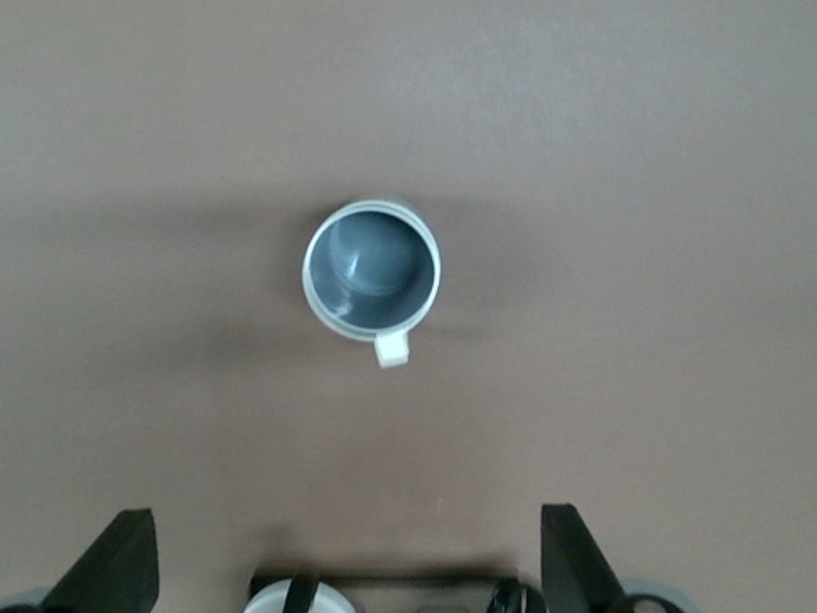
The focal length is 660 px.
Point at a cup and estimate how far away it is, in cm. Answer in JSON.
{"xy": [372, 267], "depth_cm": 48.3}
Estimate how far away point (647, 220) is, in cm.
47.7
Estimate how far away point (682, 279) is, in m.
0.486
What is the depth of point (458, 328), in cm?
50.0
